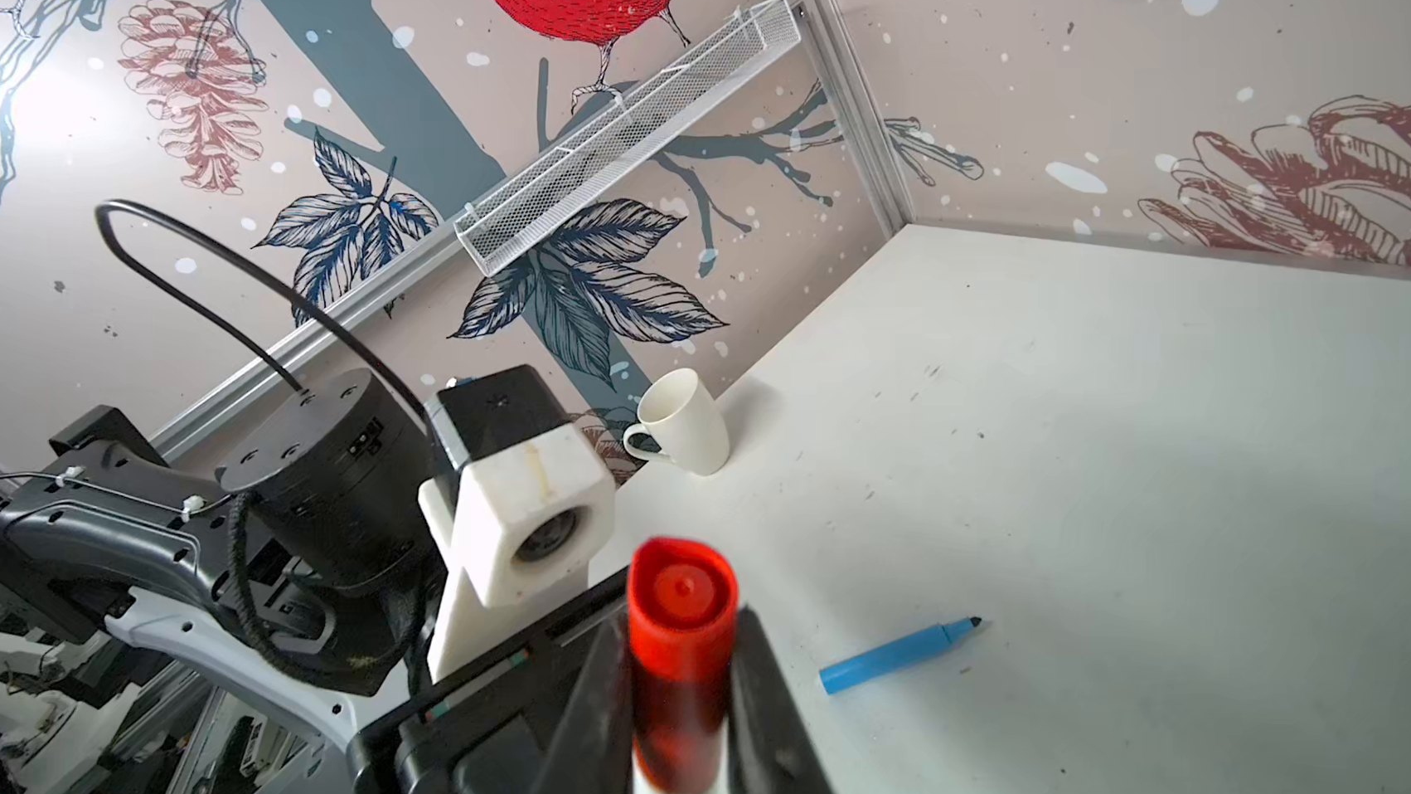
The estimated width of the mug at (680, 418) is 11 centimeters.
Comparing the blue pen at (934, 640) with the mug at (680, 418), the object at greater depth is the mug.
